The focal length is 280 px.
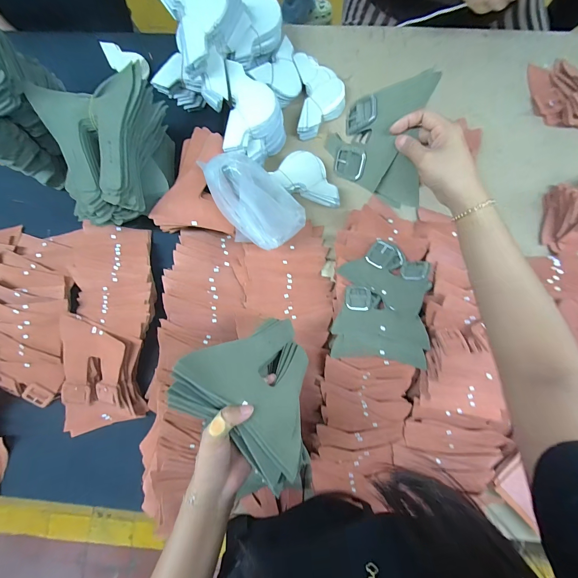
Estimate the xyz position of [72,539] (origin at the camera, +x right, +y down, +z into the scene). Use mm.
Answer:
(-982, 1139, 1278)

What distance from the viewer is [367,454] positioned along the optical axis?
51.6 cm

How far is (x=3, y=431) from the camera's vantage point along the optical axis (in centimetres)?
56.7

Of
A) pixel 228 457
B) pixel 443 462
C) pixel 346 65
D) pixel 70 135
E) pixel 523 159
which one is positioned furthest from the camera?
pixel 346 65

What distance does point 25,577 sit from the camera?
4.196 feet

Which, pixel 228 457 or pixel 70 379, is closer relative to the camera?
pixel 228 457

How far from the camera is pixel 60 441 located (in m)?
0.665

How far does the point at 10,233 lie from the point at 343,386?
0.745 metres

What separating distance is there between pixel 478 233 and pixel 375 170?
157mm

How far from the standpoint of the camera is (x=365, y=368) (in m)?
0.516

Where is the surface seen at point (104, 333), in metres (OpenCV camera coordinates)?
(-0.344, 0.082, 0.524)

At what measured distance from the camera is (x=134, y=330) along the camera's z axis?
0.522 metres

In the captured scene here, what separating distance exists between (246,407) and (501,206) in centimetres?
64.7

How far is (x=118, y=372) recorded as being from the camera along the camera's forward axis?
0.504 meters

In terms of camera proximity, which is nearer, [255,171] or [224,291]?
[255,171]

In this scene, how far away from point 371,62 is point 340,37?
0.288ft

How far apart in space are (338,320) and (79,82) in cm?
77.3

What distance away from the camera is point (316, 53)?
62.8cm

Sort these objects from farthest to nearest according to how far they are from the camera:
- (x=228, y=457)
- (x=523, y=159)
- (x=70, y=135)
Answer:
1. (x=523, y=159)
2. (x=70, y=135)
3. (x=228, y=457)

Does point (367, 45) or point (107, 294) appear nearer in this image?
point (107, 294)

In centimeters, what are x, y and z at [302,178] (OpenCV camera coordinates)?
(2.8, -22.5, 57.1)

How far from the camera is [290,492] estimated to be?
55.9 cm

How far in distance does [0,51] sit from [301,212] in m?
0.493
